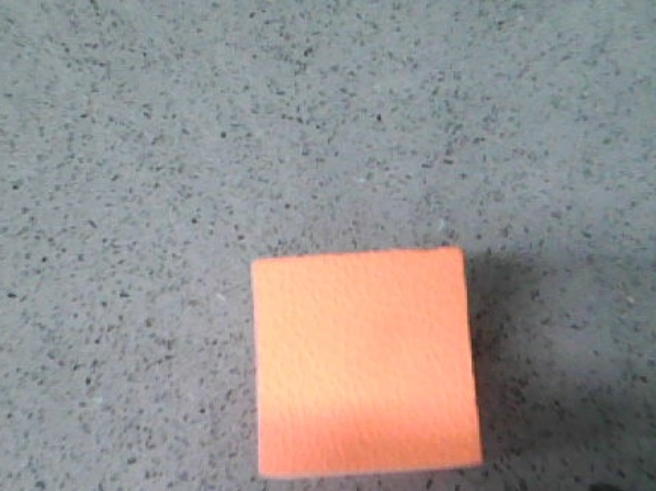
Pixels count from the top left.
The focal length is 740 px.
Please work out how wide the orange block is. Around 5.8 centimetres
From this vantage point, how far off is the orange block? Around 20.1 centimetres
